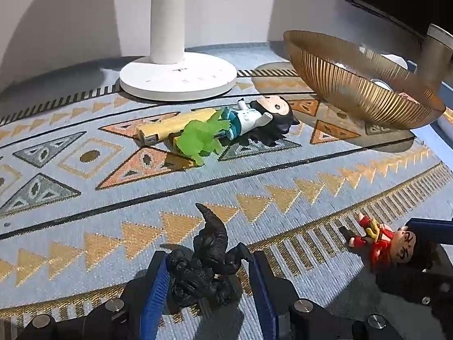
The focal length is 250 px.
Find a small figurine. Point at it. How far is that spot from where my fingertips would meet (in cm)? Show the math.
Where the fingertips would meet: at (206, 258), depth ≈ 13.1 cm
Small figurine: at (200, 275), depth ≈ 11.2 cm
Forward = object depth - fingertip depth = 11.2 - 13.1 = -1.9 cm
Right of the fingertips ≈ -0.3 cm
Down from the fingertips ≈ 0.4 cm
Straight-line distance = √(forward² + right² + down²) = √((-1.9)² + (-0.3)² + 0.4²) = 2.0 cm
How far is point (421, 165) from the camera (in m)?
0.234
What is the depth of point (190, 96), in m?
0.265
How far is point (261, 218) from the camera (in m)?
0.168
